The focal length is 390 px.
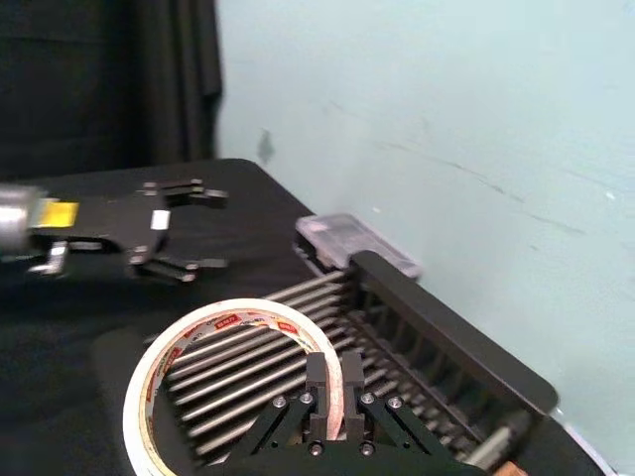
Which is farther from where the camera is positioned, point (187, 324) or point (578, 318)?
point (578, 318)

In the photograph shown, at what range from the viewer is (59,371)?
1.156 ft

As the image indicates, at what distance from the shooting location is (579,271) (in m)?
0.318

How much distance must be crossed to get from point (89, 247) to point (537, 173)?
38.0 cm

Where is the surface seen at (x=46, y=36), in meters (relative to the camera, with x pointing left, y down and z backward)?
(0.597, -0.454, -0.846)

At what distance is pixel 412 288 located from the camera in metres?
0.368

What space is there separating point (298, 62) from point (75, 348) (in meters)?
0.507

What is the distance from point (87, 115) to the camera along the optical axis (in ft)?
3.135

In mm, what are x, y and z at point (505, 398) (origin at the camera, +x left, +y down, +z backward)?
(-136, 113, -283)

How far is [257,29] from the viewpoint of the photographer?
0.724 meters

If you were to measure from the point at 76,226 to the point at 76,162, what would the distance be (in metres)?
0.830

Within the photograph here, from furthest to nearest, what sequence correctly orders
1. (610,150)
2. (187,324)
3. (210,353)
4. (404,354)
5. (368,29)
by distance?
1. (368,29)
2. (404,354)
3. (210,353)
4. (610,150)
5. (187,324)

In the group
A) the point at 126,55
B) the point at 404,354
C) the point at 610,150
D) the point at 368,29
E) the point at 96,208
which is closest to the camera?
the point at 610,150

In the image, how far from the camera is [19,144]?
2.988ft

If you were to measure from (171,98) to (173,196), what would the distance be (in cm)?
66.0

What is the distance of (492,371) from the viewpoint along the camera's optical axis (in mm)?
291

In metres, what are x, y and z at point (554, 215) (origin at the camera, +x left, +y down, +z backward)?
(-0.198, -0.024, -0.327)

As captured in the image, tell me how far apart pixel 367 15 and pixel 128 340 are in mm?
443

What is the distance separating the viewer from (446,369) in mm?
342

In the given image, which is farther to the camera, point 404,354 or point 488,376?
point 404,354

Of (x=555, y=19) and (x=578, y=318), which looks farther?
(x=578, y=318)

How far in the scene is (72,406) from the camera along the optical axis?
326 millimetres

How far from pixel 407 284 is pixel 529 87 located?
199 mm
